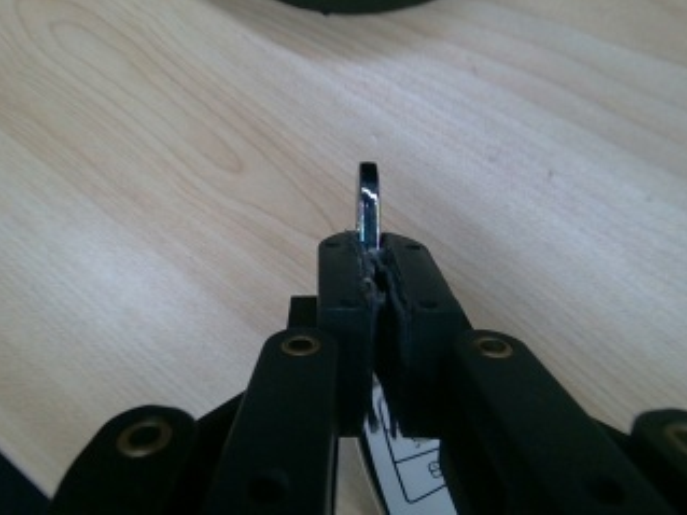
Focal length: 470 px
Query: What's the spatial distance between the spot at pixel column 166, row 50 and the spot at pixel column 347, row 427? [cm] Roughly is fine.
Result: 17 cm
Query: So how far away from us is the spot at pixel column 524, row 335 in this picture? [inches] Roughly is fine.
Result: 6 in
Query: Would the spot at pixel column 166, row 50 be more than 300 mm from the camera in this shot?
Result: No
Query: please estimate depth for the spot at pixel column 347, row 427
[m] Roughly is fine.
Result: 0.08 m
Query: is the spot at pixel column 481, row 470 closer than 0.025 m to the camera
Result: No
